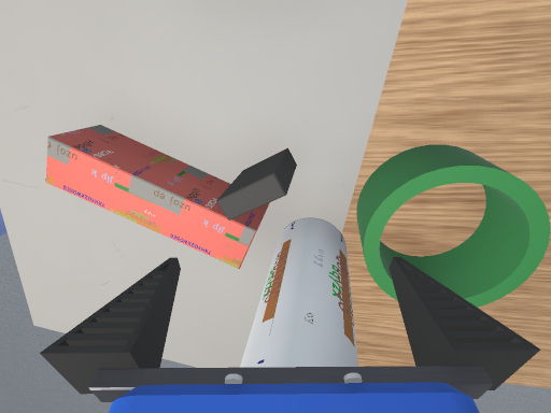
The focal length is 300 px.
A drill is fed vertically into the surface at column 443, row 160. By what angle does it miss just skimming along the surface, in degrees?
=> approx. 0°
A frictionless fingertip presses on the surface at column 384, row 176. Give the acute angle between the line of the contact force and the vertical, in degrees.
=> approx. 90°
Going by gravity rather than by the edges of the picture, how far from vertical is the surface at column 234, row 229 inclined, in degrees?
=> approx. 89°
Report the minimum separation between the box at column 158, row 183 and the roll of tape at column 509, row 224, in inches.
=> approx. 2.5 inches
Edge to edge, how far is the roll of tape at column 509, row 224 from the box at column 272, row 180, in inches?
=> approx. 1.9 inches
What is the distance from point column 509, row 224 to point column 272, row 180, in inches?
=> approx. 5.6 inches
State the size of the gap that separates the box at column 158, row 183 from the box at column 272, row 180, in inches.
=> approx. 0.2 inches
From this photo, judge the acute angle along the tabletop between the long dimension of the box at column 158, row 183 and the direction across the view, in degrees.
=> approx. 23°
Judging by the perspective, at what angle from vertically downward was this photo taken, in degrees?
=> approx. 26°
